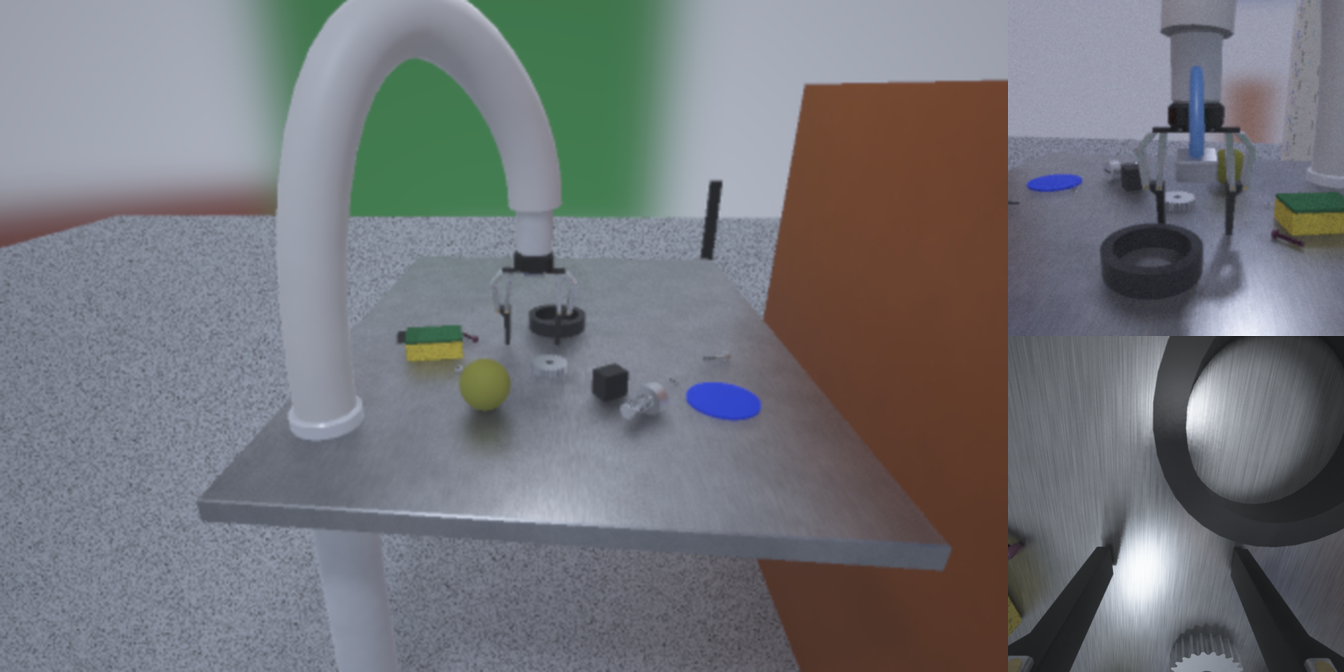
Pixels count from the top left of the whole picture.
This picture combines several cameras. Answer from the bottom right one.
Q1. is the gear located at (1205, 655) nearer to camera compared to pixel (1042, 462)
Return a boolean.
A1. False

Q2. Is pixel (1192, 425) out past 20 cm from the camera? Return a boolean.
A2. False

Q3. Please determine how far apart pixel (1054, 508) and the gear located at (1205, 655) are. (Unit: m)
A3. ~0.135 m

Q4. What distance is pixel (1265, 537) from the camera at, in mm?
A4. ~75 mm

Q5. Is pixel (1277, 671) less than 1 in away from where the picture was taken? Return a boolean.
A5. False

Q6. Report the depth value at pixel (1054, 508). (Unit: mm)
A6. ~98 mm

